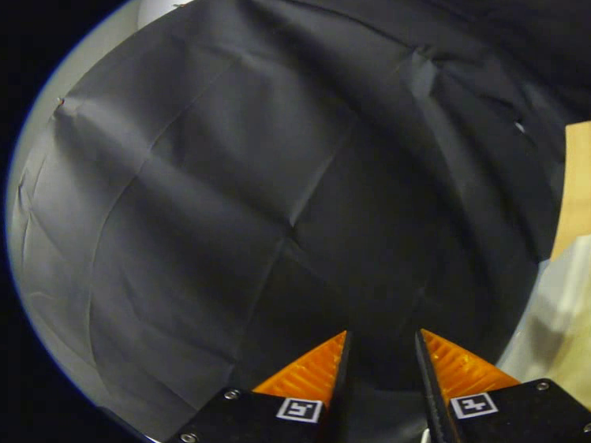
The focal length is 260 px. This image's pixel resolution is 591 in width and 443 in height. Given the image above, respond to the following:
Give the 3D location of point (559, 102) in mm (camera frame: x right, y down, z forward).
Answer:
(679, -413, 354)

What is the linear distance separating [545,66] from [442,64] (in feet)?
0.94

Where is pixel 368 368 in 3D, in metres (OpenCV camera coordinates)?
(0.143, 0.400, 0.504)

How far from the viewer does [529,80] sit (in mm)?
375

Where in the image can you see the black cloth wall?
(264, 194)

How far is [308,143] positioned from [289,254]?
0.27 metres

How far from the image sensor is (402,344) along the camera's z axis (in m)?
0.53

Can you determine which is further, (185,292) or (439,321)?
(439,321)

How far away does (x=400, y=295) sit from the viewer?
21.34 inches

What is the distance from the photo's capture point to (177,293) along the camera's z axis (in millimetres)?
468

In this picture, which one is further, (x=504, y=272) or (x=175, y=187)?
(x=504, y=272)

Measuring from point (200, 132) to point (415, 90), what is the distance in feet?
1.76

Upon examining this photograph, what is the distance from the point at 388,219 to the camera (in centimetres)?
54.6

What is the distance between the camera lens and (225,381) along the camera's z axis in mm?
452

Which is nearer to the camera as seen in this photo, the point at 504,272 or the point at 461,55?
the point at 461,55

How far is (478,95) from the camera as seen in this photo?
19.46 inches

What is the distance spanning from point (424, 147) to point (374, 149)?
0.532ft

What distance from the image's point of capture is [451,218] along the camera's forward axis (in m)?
0.62
